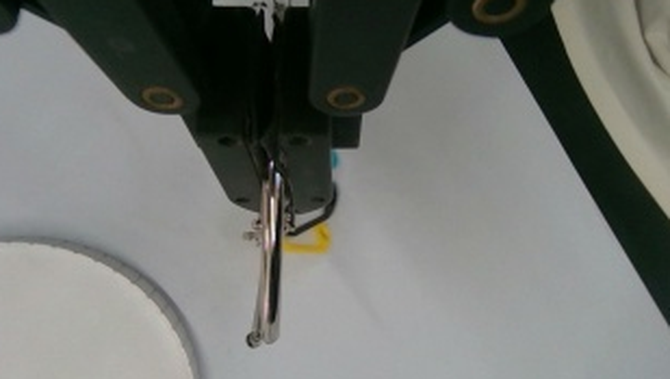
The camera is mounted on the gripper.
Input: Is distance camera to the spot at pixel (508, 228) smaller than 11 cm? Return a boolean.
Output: false
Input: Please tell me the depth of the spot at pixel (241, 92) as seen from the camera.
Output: 7.9 cm
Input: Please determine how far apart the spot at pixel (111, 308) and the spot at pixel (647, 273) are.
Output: 38.0 cm
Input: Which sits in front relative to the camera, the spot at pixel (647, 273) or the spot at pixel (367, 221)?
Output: the spot at pixel (367, 221)
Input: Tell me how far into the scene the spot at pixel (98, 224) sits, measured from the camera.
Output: 23.5 cm
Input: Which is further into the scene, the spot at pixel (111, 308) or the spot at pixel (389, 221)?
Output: the spot at pixel (389, 221)
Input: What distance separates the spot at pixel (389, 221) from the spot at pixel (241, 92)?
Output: 19.3 cm
